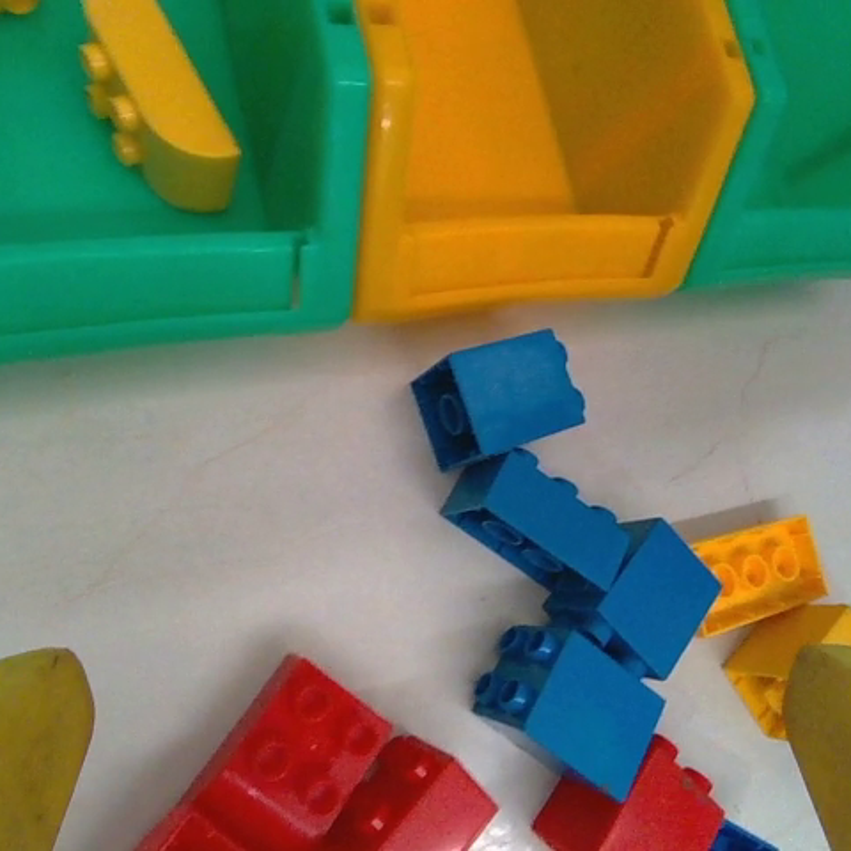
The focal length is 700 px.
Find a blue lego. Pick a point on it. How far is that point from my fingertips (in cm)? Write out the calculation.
Where the fingertips would meet: at (436, 683), depth ≈ 9.4 cm
Blue lego: at (504, 394), depth ≈ 20.5 cm
Forward = object depth - fingertip depth = 20.5 - 9.4 = 11.1 cm
Right of the fingertips ≈ 2.2 cm
Down from the fingertips ≈ -4.4 cm
Distance = √(forward² + right² + down²) = √(11.1² + 2.2² + (-4.4)²) = 12.1 cm
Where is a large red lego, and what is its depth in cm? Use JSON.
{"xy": [669, 814], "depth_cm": 19.7}
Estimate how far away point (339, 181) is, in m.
0.17
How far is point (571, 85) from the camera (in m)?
0.26
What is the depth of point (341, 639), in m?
0.20
